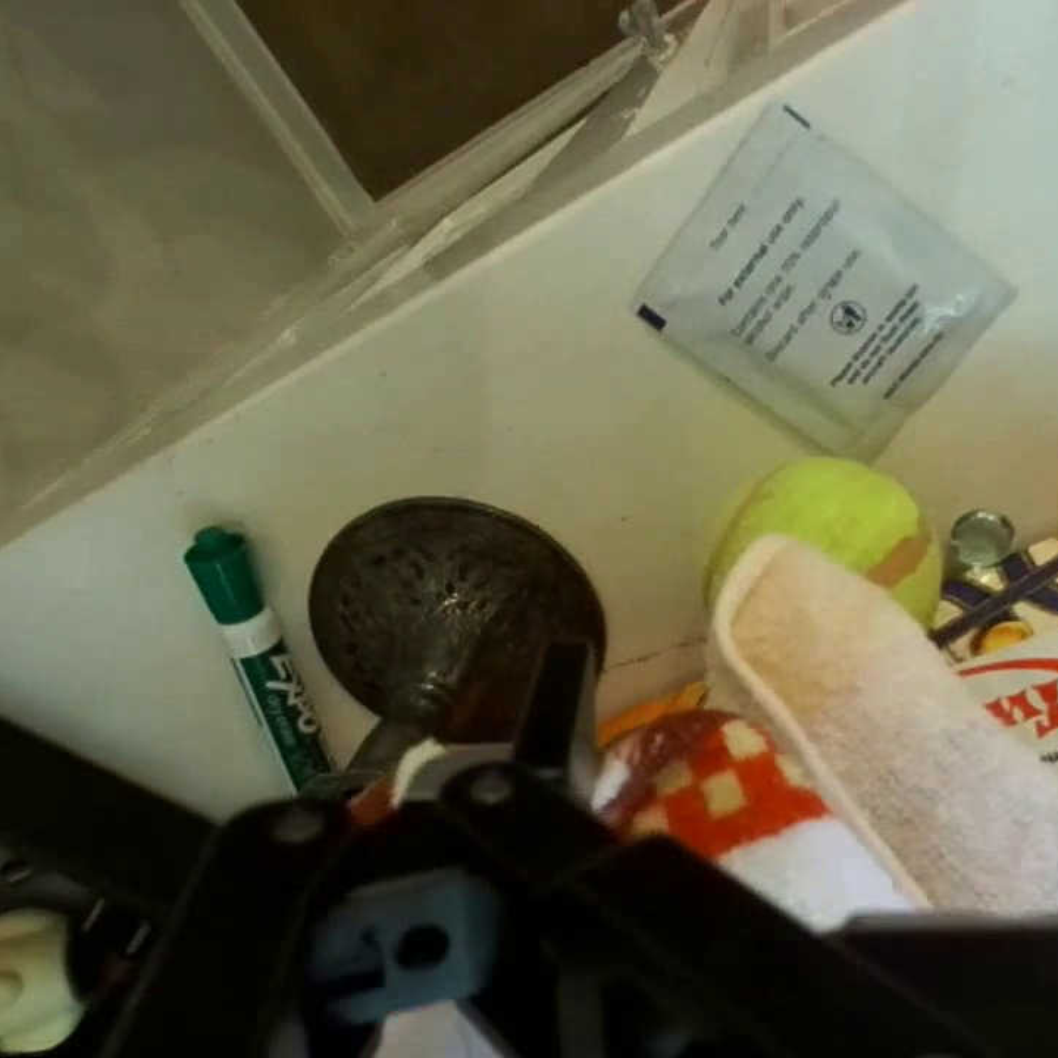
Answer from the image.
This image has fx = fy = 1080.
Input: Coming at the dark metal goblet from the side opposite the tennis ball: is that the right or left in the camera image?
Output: Left.
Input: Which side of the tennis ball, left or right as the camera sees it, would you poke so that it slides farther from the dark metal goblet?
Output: Left.
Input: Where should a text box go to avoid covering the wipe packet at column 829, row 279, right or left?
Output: Left.
